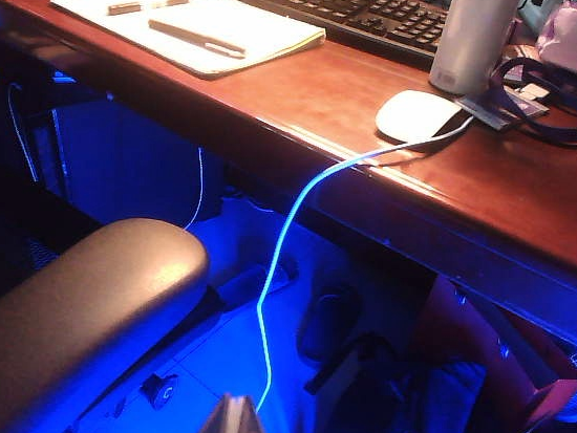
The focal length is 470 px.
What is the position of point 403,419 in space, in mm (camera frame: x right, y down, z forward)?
(172, 305, 723)

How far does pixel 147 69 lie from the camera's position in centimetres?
49.9

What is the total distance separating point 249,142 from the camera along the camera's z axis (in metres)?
0.45

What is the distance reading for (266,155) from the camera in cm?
44.4

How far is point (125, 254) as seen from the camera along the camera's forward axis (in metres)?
0.34

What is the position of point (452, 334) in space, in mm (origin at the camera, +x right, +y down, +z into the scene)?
(286, 207, 839)

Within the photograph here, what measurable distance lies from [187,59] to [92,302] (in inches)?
12.06

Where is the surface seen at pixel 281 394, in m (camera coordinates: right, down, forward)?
(-0.016, 0.409, 1.098)

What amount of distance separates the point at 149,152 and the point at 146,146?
0.02 m

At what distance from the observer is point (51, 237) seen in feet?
2.24

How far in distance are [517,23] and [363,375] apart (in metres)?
0.65

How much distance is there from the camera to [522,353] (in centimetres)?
72.4

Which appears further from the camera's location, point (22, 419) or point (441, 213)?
point (441, 213)

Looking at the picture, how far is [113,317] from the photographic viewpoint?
29.8 cm

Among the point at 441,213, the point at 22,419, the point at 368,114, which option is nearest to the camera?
the point at 22,419

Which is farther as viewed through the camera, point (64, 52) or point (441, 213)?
point (64, 52)

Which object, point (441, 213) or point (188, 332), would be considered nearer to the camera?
point (441, 213)

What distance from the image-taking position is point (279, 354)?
118.0cm

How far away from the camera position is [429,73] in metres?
0.56

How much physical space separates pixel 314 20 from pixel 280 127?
0.954 feet

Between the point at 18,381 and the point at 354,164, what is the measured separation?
10.88 inches

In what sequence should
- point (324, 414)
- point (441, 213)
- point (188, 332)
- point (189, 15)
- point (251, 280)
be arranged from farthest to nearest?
point (251, 280), point (324, 414), point (189, 15), point (188, 332), point (441, 213)

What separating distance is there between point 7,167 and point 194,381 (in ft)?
2.01
